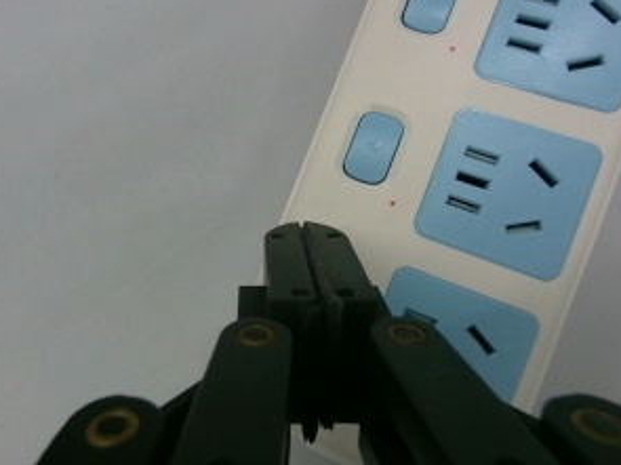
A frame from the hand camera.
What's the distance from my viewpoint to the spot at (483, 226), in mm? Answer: I'd say 113 millimetres.
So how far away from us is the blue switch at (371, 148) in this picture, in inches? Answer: Maybe 4.6 inches.
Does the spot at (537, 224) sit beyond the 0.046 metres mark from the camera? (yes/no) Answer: yes
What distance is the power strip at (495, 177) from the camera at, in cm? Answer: The power strip at (495, 177) sits about 11.4 centimetres away.
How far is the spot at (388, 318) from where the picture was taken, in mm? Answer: Approximately 78 millimetres.
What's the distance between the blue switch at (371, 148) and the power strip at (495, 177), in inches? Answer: It comes to 1.2 inches.
